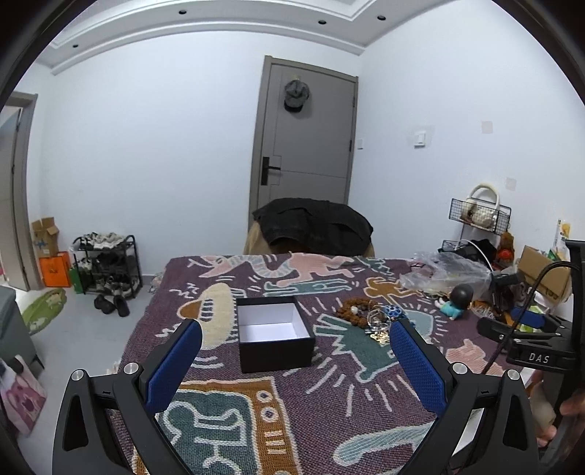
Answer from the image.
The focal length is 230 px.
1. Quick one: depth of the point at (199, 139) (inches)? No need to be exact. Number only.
58
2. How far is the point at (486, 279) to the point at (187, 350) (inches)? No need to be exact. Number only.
25
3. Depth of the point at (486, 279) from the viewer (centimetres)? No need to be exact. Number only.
42
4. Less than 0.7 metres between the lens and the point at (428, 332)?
Yes.
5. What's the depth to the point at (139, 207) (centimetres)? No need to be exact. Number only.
150
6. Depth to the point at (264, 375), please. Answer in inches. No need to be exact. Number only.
11
